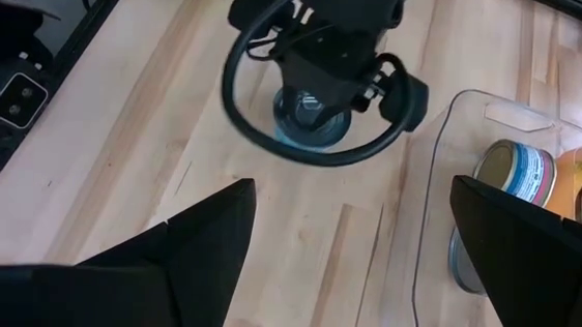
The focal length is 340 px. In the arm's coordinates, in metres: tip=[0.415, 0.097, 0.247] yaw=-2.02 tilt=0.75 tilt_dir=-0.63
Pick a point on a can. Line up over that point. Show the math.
Can: pixel (310, 124)
Spot straight below the gripper: (299, 248)
Offset right in the image: about 0.003 m
Offset up in the image: about 0.116 m
Image right, in the arm's axes = (cos(yaw), sin(yaw)) = (cos(-2.02), sin(-2.02)) = (-0.434, -0.901)
Image up, in the arm's axes = (-sin(yaw), cos(yaw)) = (0.901, -0.434)
Move = offset right * image right + offset up * image up = 0.003 * (-0.434, -0.901) + 0.116 * (0.901, -0.434) = (0.103, -0.053) m
Goal = tip + move = (0.415, 0.097) + (0.103, -0.053) = (0.518, 0.044) m
Distance to move = sqrt(0.103^2 + (-0.053)^2) = 0.116 m
Lined up before moving (within 0.02 m)? 0.116 >= 0.02, so no
